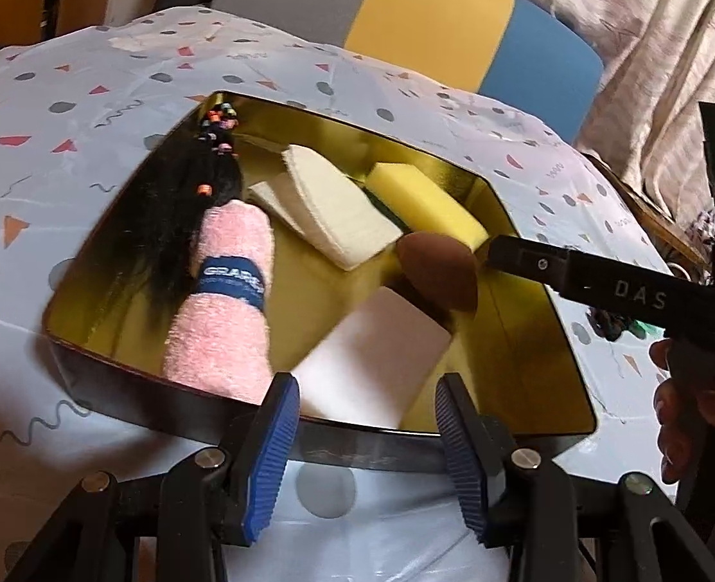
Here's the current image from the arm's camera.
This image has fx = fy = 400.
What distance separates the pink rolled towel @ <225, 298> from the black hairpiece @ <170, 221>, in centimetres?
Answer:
around 5.6 centimetres
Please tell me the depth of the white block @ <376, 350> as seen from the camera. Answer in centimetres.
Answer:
around 21.1 centimetres
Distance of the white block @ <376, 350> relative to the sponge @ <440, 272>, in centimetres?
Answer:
around 7.8 centimetres
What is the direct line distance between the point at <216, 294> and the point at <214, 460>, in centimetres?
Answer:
around 10.6 centimetres
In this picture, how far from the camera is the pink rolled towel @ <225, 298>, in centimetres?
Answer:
around 17.1 centimetres
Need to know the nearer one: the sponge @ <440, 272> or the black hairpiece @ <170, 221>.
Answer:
the black hairpiece
